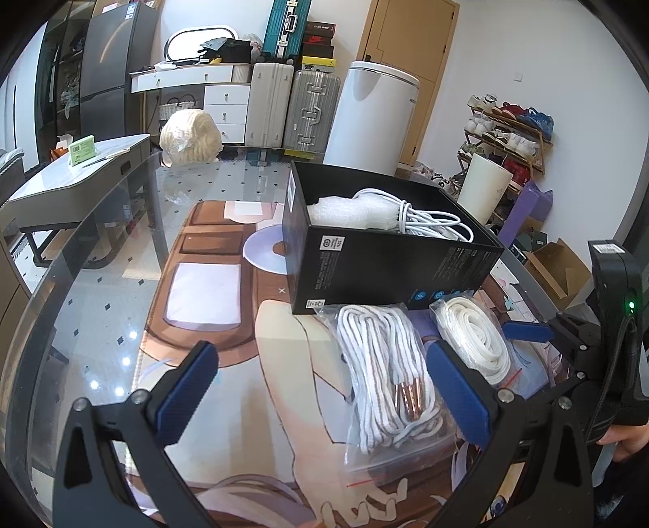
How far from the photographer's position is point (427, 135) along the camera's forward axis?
2252 millimetres

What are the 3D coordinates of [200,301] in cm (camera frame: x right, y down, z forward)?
(-9.1, 2.4, 16.8)

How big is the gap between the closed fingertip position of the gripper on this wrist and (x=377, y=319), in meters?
0.049

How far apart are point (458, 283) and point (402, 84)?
341 millimetres

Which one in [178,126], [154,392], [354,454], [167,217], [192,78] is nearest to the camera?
[154,392]

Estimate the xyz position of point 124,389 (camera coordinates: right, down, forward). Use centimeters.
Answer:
(-12.2, 7.3, 10.2)

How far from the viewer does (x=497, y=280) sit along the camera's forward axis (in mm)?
282

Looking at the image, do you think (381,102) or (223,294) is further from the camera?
(381,102)

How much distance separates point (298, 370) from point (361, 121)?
1.292ft

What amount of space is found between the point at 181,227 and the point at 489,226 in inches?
71.12

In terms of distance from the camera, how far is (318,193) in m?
0.239

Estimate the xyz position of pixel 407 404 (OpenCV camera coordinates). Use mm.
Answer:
(47, 76, 121)

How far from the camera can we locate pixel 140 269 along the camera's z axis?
0.177 meters

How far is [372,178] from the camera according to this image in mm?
241

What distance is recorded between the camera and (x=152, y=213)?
0.797 ft

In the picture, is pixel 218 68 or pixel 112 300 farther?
pixel 218 68

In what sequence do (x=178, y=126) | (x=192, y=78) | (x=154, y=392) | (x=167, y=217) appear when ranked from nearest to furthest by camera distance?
(x=154, y=392), (x=167, y=217), (x=178, y=126), (x=192, y=78)

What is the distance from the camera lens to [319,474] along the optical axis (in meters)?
0.098

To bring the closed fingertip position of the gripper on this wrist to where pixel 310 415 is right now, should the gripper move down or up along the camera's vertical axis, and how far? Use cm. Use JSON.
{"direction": "down", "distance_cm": 4.8}

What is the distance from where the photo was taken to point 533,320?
23.4cm

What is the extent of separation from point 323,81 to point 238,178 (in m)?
1.664

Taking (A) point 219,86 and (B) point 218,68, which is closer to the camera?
(B) point 218,68

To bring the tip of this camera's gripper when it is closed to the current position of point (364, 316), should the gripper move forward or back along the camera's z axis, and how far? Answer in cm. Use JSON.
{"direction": "forward", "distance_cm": 3.1}

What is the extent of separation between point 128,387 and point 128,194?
29.4 centimetres

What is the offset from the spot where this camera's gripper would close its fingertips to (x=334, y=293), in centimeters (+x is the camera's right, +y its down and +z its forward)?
(0.8, -1.9, 3.9)

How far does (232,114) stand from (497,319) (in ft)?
6.510

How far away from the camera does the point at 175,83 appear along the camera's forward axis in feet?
3.942
